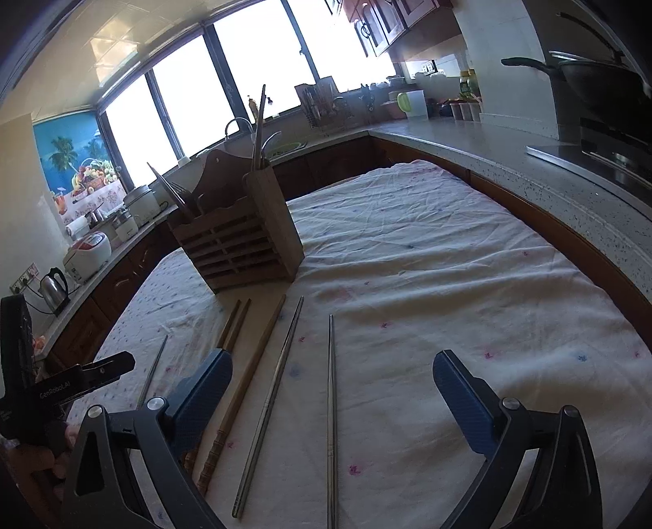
Q: Note to self: check how much farther the point at 346,238 is from the camera than the point at 387,308. (Unit: mm)
A: 124 millimetres.
Q: what is the distance from camera to the point at 327,346 minus the distance to the metal chopstick seen at 332,387
(Unit: mm)
A: 35 millimetres.
Q: Report the depth value at the point at 324,211. (Unit: mm)
A: 448 millimetres.
